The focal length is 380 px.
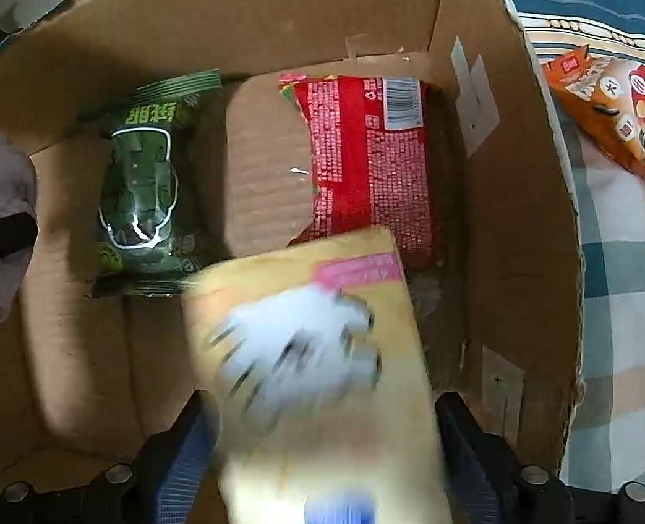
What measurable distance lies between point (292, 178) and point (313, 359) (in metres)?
0.122

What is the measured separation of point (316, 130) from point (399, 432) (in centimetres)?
12.8

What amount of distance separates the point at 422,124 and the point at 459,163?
2.6 cm

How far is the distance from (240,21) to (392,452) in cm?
18.4

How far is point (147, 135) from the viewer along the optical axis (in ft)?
0.534

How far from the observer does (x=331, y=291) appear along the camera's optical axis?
4.05 inches

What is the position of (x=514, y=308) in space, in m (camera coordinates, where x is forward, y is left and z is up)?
(0.120, -0.067, -0.015)

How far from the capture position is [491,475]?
0.066 m

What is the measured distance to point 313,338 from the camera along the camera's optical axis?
0.324 feet

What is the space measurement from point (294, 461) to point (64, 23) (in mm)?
197

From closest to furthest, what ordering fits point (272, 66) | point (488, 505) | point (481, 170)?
point (488, 505)
point (481, 170)
point (272, 66)

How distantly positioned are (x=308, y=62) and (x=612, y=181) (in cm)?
18.7

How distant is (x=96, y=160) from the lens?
0.219m

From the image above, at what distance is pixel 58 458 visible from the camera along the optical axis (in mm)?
209

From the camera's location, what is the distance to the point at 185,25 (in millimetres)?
147

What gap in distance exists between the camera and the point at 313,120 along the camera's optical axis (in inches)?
6.46

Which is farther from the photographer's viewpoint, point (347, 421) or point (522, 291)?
point (522, 291)

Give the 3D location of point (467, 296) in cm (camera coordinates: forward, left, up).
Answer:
(17.9, -7.1, -1.6)

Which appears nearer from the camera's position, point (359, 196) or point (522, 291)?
point (522, 291)

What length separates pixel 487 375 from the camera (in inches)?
5.84

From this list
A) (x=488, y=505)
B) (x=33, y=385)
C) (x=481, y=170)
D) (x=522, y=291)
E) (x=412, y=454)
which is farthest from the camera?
(x=33, y=385)

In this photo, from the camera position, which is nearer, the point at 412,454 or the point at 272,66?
the point at 412,454

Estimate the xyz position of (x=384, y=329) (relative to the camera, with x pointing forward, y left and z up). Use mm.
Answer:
(98, -16, -17)
